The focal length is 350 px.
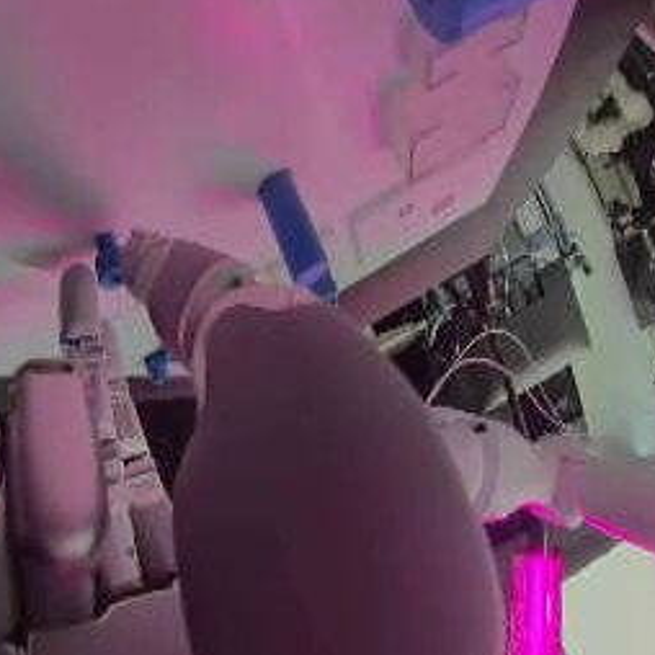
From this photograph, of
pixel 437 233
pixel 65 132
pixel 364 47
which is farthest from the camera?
pixel 437 233

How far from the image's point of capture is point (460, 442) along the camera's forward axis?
381 millimetres

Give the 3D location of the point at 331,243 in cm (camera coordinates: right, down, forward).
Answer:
(0.4, -4.9, 26.1)

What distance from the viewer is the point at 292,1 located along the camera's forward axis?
92 millimetres

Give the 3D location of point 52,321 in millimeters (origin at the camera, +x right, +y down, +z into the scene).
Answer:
(-142, -7, 144)

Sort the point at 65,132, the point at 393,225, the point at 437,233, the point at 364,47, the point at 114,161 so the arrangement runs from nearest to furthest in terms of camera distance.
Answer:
the point at 65,132, the point at 114,161, the point at 364,47, the point at 393,225, the point at 437,233

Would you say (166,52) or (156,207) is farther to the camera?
(156,207)

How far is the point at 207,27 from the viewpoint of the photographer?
3.24 inches

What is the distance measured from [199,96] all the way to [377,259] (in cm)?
27.9

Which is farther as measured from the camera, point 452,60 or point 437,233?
point 437,233

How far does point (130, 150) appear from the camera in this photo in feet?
0.318

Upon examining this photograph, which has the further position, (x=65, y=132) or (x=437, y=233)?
(x=437, y=233)

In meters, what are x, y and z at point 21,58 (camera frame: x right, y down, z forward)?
(-0.065, -0.056, 0.052)

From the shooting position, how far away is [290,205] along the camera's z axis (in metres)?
0.138

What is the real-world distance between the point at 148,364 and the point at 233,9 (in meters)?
0.244

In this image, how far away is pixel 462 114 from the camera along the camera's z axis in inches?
6.73

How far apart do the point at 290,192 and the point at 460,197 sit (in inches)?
9.40

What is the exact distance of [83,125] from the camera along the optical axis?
0.256ft

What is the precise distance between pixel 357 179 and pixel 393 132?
3.4 centimetres

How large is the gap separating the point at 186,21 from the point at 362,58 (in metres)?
0.073

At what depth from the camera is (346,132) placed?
0.162 m

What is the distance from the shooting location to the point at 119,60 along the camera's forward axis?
72 millimetres

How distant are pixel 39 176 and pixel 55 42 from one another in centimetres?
3.8
